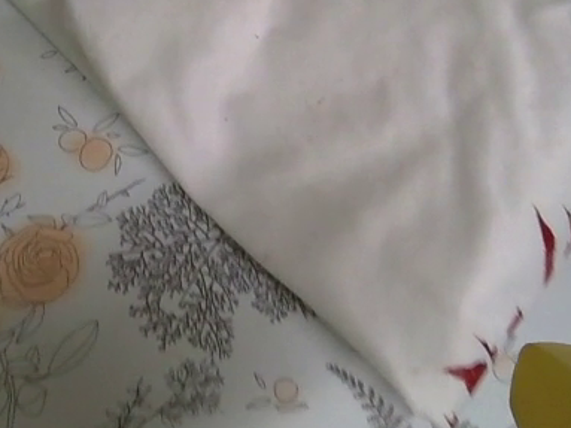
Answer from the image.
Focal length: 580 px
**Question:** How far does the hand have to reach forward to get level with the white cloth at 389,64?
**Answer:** Approximately 4.9in.

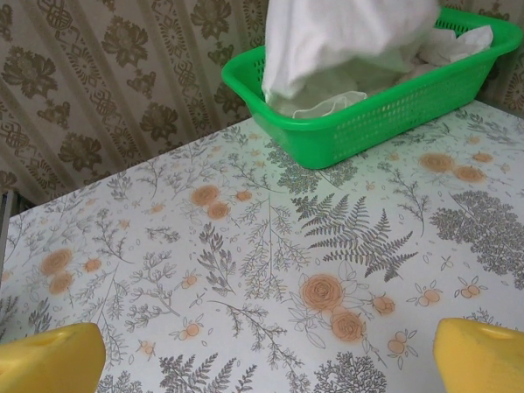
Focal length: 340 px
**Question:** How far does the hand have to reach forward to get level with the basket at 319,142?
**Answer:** Approximately 13.0in.

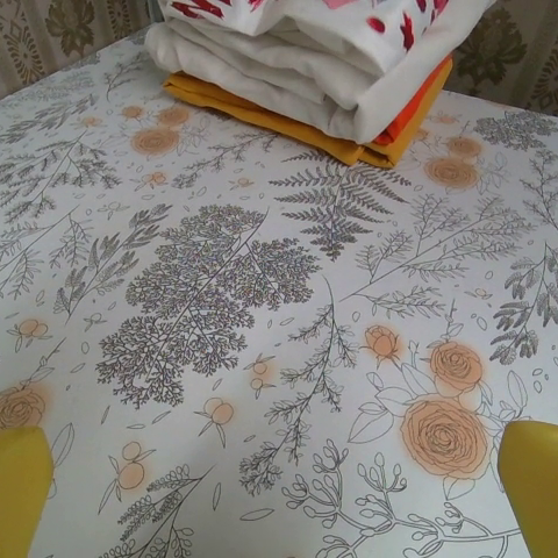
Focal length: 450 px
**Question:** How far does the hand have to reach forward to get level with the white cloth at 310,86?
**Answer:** Approximately 11.0in.

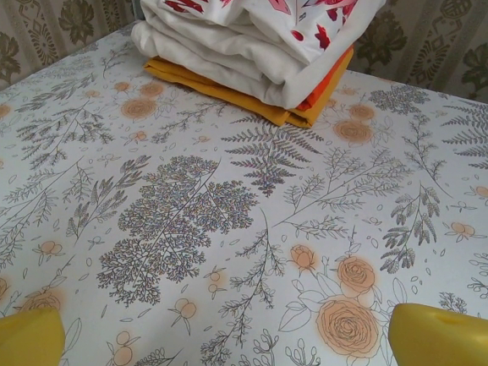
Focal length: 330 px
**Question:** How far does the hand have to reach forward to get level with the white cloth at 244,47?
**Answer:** Approximately 10.6in.

